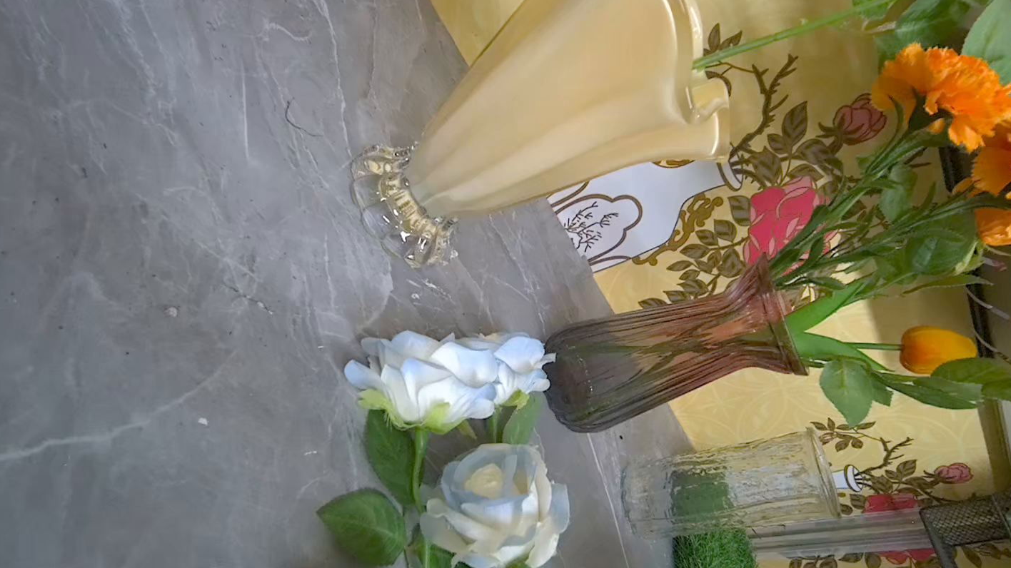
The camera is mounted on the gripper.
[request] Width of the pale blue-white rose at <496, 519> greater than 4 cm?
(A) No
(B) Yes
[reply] (B) Yes
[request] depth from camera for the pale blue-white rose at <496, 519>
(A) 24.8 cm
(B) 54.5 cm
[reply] (A) 24.8 cm
